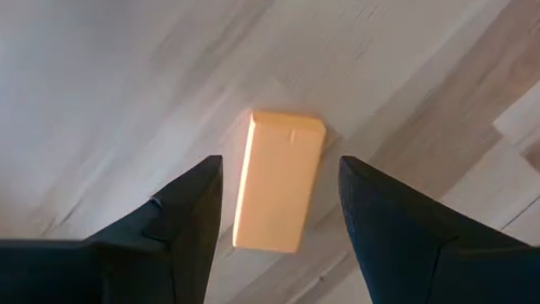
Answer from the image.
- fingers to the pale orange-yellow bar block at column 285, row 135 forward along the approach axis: 30 millimeters
